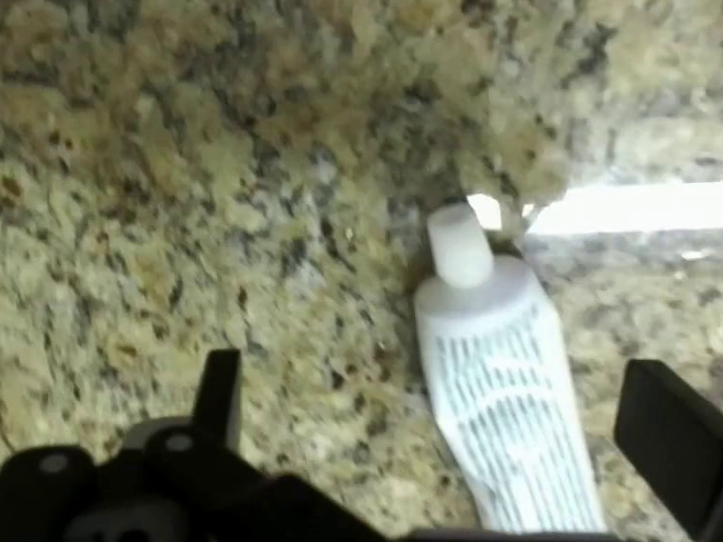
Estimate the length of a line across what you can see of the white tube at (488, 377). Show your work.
Actual size ≈ 4.7 cm
Endpoints: (427, 391), (568, 359)
Apparent size = sqrt((568 - 427)^2 + (391 - 359)^2) = 145 px
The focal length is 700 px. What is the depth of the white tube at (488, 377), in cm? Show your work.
Depth = focal length * actual size / apparent size = 700 * 4.7 / 145 = 22.7 cm
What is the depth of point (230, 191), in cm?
22.7
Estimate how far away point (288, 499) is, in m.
0.093
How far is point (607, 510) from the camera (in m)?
0.264
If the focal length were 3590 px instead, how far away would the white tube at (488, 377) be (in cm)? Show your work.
Depth = focal length * actual size / apparent size = 3590 * 4.7 / 145 = 116.4 cm
